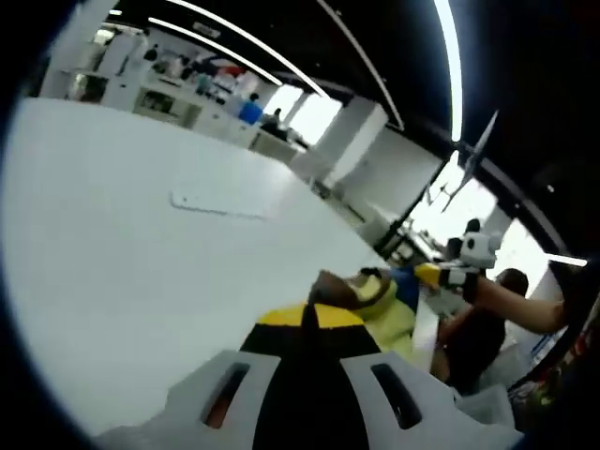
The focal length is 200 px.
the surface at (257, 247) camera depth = 15.7 in
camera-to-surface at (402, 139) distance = 162.9 in
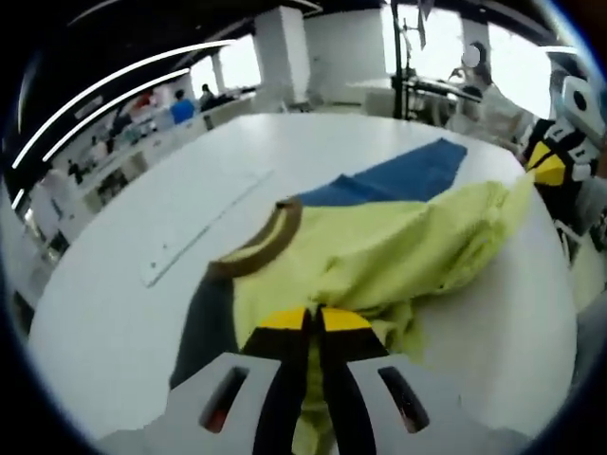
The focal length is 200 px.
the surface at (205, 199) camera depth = 13.2 in
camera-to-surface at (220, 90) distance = 165.4 in
